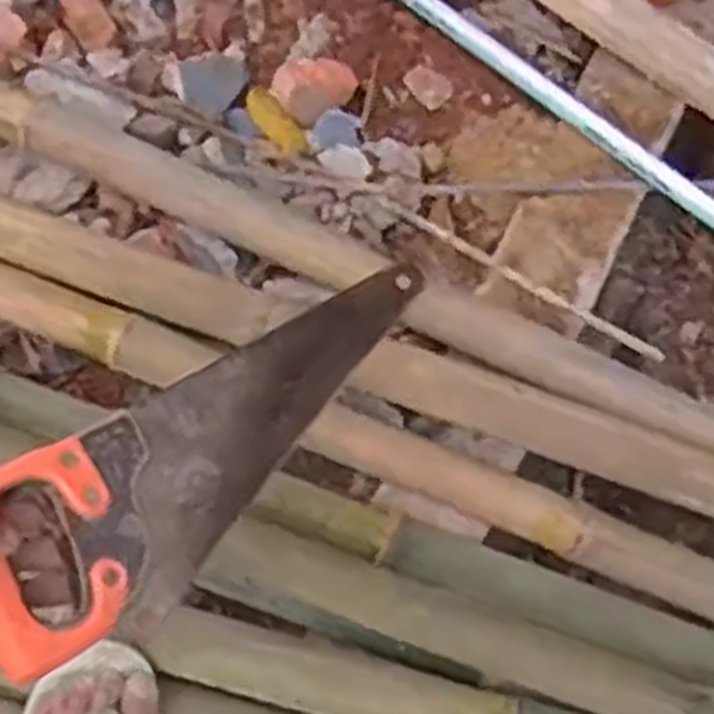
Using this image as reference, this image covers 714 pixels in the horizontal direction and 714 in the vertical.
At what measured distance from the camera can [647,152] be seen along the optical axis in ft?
3.87

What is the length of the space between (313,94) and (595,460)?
51.2 centimetres

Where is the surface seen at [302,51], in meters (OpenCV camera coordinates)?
(-0.064, -0.357, 1.257)

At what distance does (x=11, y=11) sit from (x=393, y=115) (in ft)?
1.47

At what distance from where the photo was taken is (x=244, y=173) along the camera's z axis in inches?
46.60

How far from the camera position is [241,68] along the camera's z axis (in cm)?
124.8

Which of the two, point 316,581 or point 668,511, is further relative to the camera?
point 668,511

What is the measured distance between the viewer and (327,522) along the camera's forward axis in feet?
3.26

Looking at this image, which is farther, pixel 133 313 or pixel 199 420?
pixel 133 313

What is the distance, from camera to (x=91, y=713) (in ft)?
2.95

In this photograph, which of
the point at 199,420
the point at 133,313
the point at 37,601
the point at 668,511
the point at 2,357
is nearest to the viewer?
the point at 37,601

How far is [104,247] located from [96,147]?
125mm

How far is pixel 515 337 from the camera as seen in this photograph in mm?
1129

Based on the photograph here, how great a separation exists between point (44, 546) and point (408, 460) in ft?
1.65

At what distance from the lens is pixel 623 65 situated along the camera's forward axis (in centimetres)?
120.9

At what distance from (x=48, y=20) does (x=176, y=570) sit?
0.82 meters

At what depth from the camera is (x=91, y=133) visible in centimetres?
115.6

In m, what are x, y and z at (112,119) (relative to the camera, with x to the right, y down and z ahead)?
(-0.270, -0.262, 1.193)

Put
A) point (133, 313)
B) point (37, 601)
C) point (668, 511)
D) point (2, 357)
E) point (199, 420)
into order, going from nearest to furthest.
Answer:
point (37, 601) < point (199, 420) < point (133, 313) < point (2, 357) < point (668, 511)

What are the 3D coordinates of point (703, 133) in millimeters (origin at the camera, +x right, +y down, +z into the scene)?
(431, -277, 1326)

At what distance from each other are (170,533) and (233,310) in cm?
42.4

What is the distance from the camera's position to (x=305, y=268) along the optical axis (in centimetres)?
116.6

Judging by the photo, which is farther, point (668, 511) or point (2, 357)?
point (668, 511)
